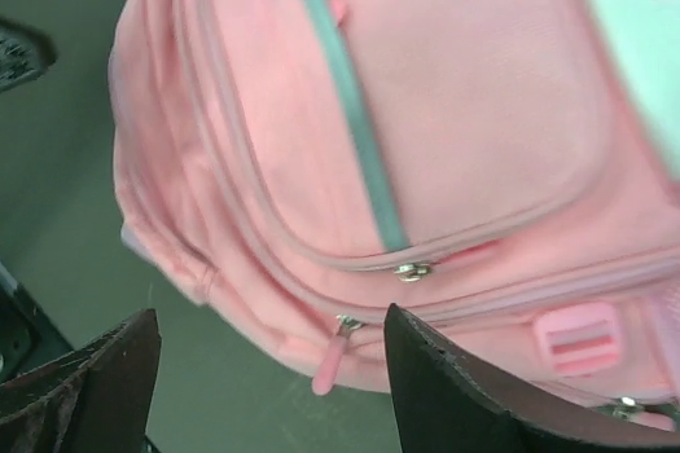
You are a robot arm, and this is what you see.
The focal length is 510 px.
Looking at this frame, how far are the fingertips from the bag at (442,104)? 12.7 cm
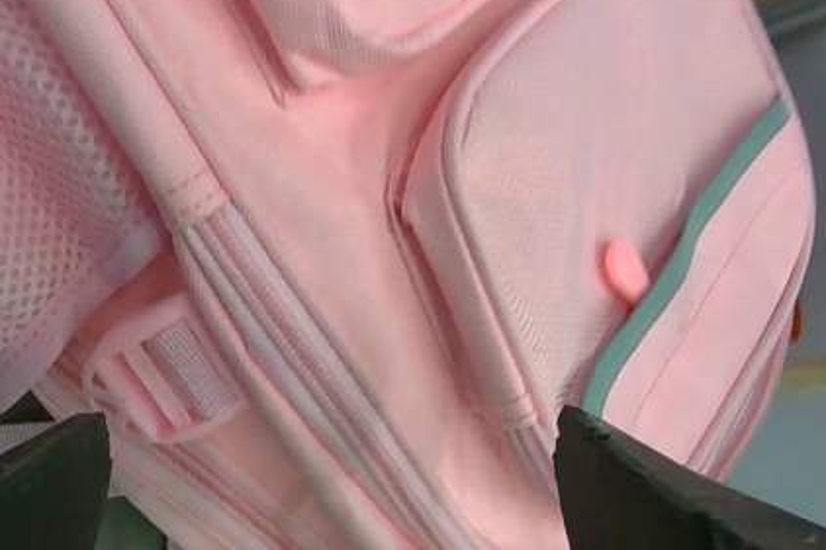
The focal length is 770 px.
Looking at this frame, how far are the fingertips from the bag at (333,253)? 4.2 cm
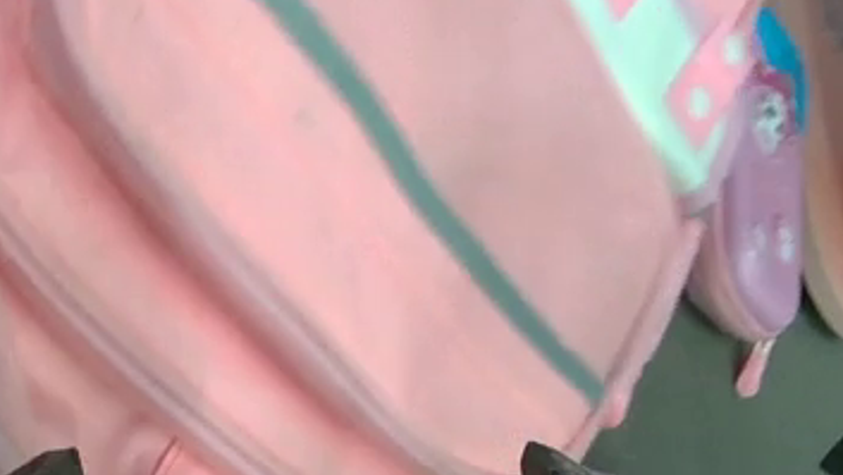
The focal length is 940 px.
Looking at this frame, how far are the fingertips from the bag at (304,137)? 10.2 cm
